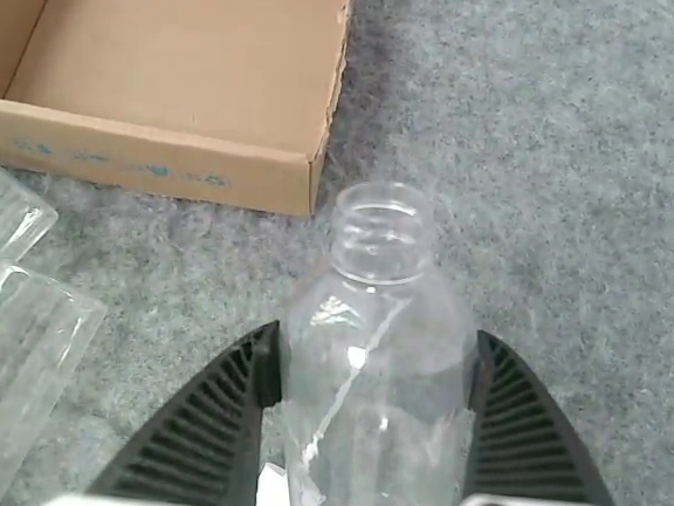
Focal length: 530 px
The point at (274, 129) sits 25.7cm from the camera.
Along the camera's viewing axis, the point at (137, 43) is 27.3cm out.
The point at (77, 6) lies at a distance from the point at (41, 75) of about 4.4cm.
